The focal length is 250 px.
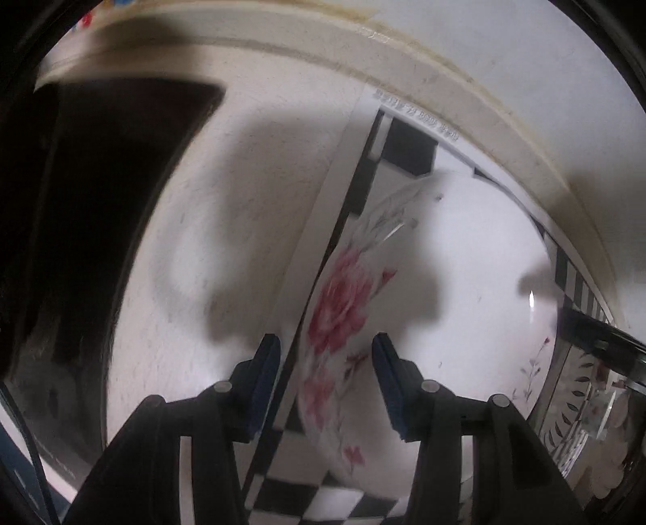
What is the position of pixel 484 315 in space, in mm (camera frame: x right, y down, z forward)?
(106, 28, 135)

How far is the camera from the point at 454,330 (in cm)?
13.2

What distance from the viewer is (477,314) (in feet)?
0.440

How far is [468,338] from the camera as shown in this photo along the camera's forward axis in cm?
13.3

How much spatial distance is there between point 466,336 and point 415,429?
0.323 ft

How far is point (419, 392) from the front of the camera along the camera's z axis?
2.60 inches

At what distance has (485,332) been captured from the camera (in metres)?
0.135

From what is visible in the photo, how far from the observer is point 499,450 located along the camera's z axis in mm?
41

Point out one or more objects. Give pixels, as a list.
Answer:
- bench [242, 202]

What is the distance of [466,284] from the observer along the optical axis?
0.132 metres

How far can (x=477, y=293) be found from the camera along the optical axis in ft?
0.439

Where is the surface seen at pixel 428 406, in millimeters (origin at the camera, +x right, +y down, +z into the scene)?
(31, 39, 61)
